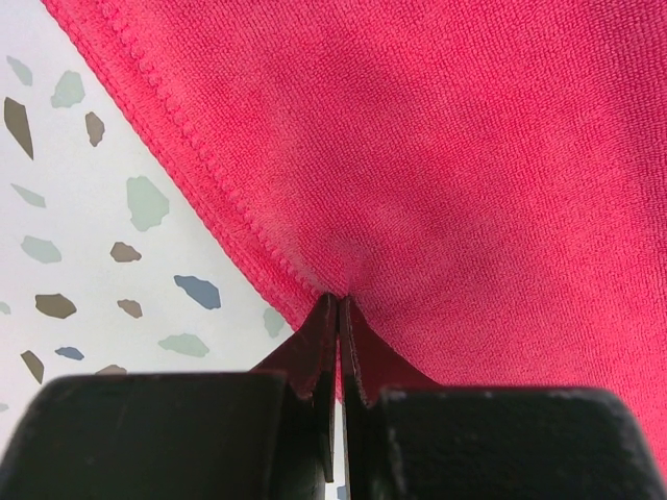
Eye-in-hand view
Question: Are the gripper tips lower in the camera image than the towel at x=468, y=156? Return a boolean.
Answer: true

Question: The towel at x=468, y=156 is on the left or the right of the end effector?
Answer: right

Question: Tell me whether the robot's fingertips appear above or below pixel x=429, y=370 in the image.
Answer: above

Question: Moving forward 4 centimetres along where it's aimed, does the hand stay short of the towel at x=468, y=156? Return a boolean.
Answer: false

